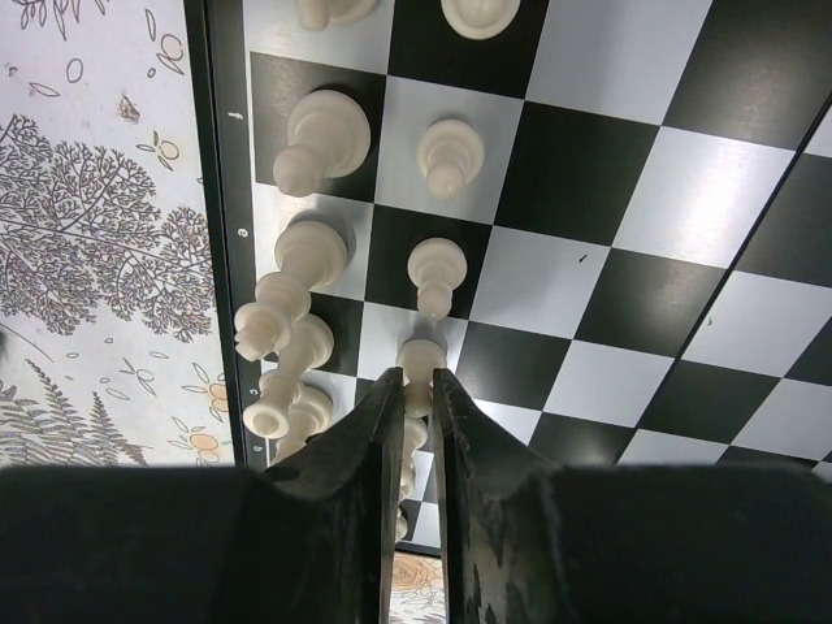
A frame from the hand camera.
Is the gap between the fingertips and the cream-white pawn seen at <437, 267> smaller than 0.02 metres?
No.
